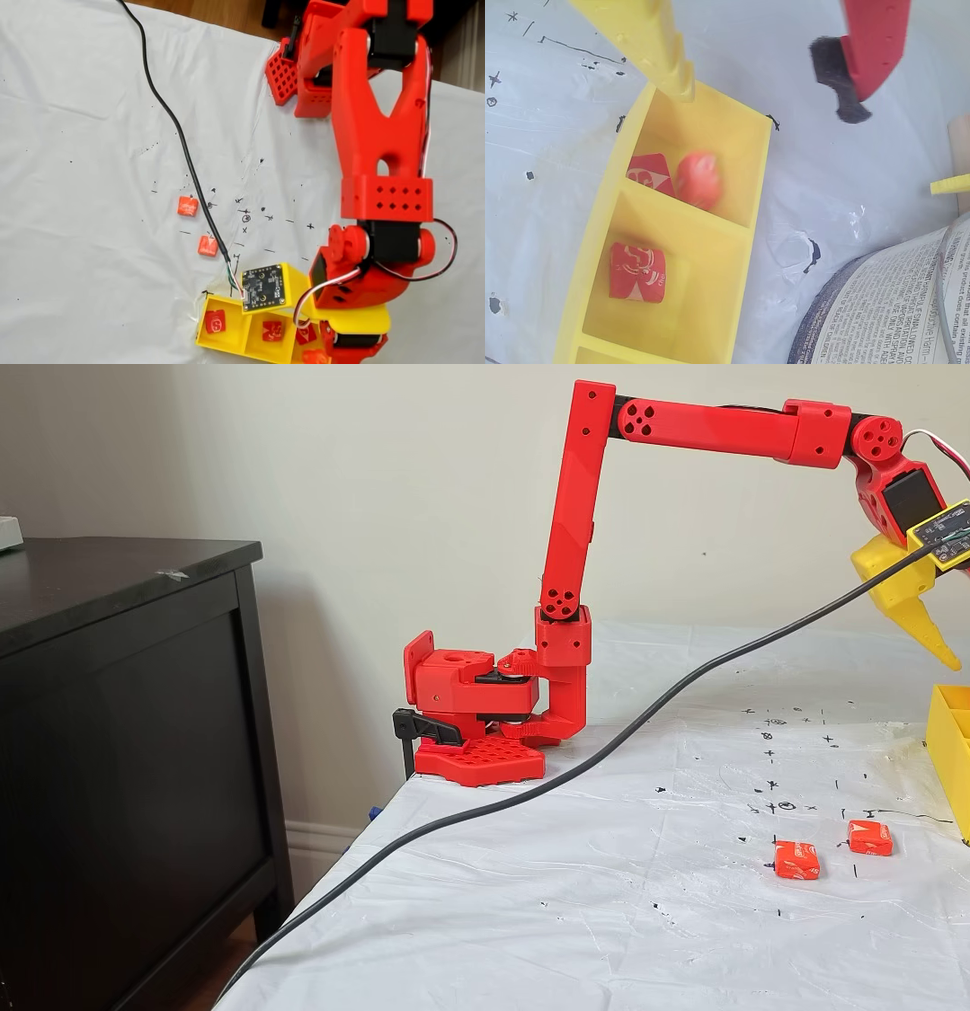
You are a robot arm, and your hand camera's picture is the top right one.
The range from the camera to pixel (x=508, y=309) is 0.109 meters.
